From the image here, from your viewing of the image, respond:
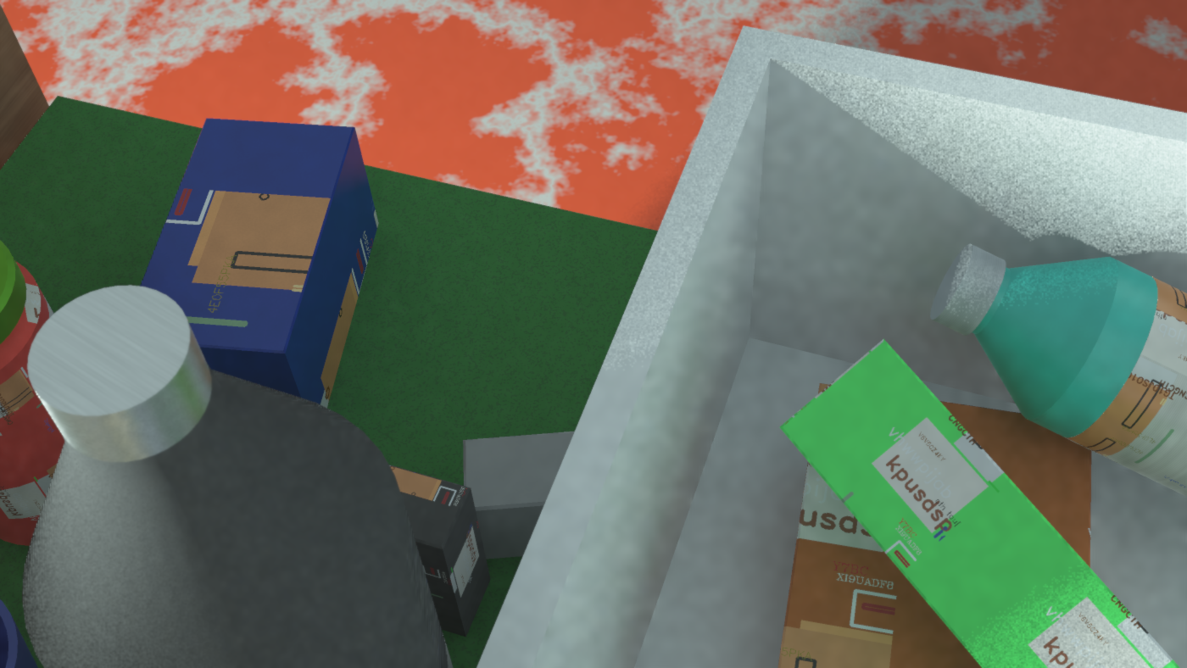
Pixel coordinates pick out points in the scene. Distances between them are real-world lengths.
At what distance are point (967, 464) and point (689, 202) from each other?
0.12 m

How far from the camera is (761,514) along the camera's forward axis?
589 mm

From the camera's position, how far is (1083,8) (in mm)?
1753

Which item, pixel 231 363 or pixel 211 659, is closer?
pixel 211 659

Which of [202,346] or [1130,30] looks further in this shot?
[1130,30]

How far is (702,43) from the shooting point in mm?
1743

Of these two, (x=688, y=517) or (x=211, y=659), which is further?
(x=688, y=517)

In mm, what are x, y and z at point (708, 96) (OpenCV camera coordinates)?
(135, -280, 1689)

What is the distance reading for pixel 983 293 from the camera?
0.49 metres

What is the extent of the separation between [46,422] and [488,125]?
1170 millimetres

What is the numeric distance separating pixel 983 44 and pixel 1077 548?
1.32 metres

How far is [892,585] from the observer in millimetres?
498

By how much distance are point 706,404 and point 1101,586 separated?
0.18 metres

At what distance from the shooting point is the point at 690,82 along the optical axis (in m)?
1.70

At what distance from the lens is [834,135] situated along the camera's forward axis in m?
0.53

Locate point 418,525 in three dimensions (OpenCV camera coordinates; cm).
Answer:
(-6.2, 6.8, 51.2)

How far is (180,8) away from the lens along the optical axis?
5.980 ft
